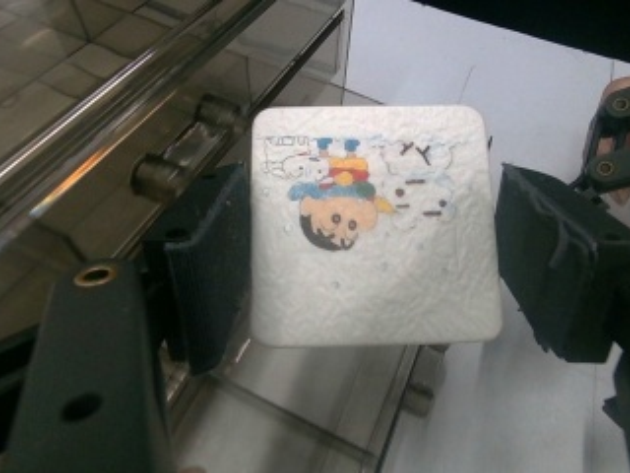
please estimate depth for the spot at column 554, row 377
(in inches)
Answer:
6.6 in.
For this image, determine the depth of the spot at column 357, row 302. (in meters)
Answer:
0.092 m.
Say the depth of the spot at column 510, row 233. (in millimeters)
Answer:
91 mm.
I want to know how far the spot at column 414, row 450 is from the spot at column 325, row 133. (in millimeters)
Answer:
119 mm.
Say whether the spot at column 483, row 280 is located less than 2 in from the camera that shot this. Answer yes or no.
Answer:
No.
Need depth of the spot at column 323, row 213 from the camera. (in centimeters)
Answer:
9.5 cm.
